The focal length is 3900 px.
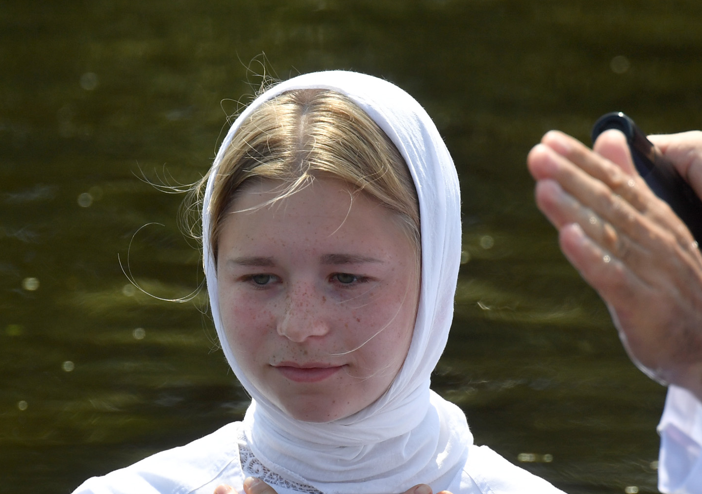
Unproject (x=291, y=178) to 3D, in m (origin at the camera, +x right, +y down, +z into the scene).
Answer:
(-0.11, -0.13, 7.24)

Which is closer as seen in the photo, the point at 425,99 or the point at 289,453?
the point at 289,453

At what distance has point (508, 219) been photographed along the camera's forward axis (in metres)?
18.9

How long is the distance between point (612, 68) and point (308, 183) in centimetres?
1793

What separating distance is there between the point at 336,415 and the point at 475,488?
48 cm

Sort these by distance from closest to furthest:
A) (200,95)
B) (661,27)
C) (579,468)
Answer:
(579,468) < (200,95) < (661,27)

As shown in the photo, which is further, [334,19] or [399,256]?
[334,19]

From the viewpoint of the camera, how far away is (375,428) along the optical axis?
750 centimetres

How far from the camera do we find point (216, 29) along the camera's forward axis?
27.0m

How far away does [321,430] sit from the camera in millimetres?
7507

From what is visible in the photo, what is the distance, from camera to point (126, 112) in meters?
22.5

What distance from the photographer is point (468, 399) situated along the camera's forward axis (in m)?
14.4

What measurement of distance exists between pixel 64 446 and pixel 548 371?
2.39m

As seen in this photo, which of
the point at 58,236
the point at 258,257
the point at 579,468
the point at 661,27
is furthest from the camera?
the point at 661,27

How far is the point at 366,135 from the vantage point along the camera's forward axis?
7399 mm

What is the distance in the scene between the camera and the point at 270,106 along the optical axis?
24.8 feet

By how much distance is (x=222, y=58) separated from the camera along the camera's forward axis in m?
25.4

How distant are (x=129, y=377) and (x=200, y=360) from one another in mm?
525

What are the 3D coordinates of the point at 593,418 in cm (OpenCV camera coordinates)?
(87, 62, 1401)

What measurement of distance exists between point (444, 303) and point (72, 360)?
744cm

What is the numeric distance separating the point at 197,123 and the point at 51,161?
1685mm

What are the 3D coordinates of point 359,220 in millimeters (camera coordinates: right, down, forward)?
(16, -49, 7294)

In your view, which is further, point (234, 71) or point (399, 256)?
point (234, 71)
